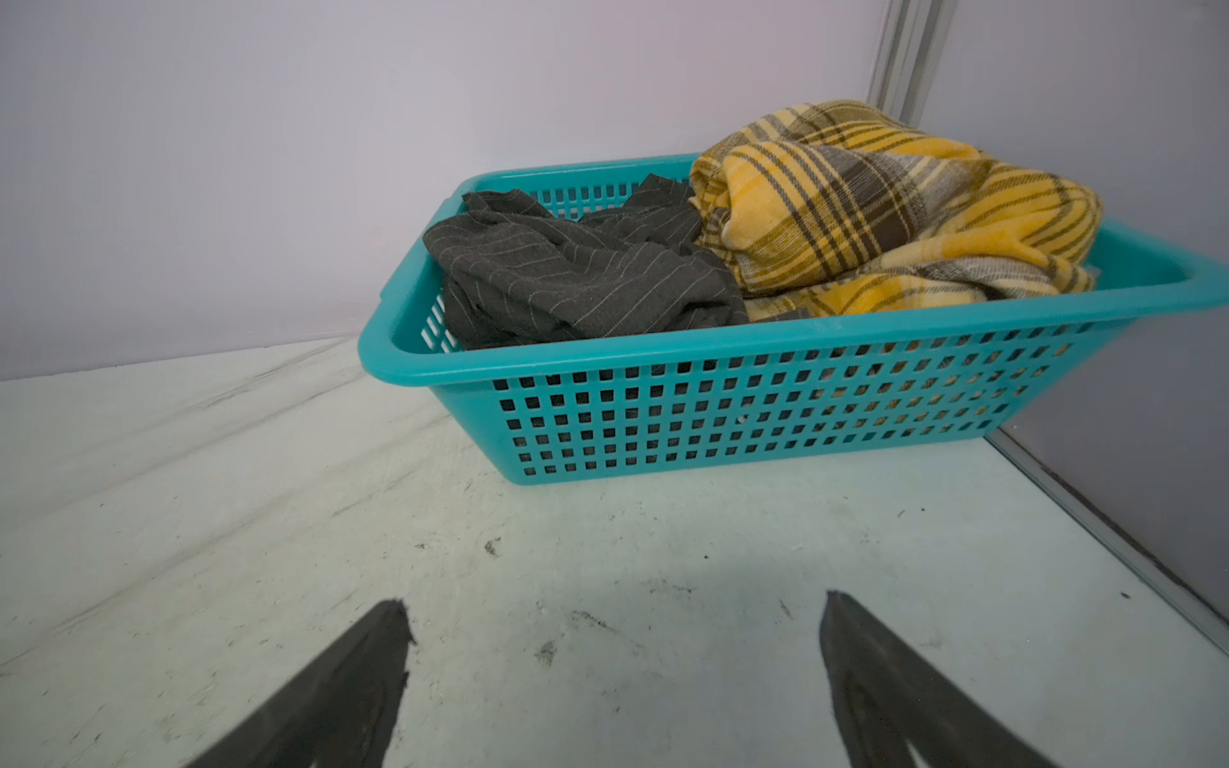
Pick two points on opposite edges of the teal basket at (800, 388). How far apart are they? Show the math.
Real size ≈ 31.3 cm
Edges: (363, 364), (1103, 344)
Size in pixels = √((1103 - 363)² + (364 - 344)²) = 740 px
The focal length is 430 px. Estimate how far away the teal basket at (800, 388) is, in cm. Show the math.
Depth = focal length · real size / size in pixels = 430 · 31.3 / 740 = 18.2 cm
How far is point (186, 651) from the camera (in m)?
0.184
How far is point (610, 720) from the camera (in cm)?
15.9
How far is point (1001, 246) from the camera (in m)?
0.189
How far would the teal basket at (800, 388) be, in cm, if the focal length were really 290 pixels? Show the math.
Depth = focal length · real size / size in pixels = 290 · 31.3 / 740 = 12.3 cm
